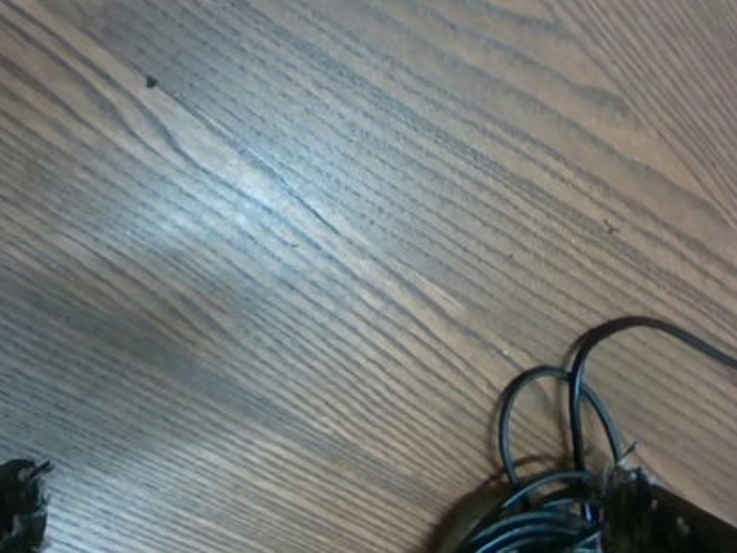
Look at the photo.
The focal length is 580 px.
Operator: In terms of distance to the camera, which is greater: point (x=707, y=399) or point (x=394, y=256)?
(A) point (x=707, y=399)
(B) point (x=394, y=256)
Robot: (A) point (x=707, y=399)
Operator: Can you tell if point (x=496, y=341) is closer to the camera than point (x=355, y=139)?
(A) No
(B) Yes
Robot: (A) No
Operator: Give me the direct distance from point (x=447, y=234) to point (x=355, y=139).
(A) 5.5 cm
(B) 10.3 cm
(C) 19.1 cm
Robot: (A) 5.5 cm
Operator: Give an estimate of the distance between point (x=504, y=511) and point (x=707, y=399).
(A) 31.4 cm
(B) 150.1 cm
(C) 14.3 cm
(D) 68.6 cm
Robot: (C) 14.3 cm
Operator: How far back from the lens is point (x=11, y=241)?
(A) 17.2 cm
(B) 11.7 cm
Robot: (A) 17.2 cm
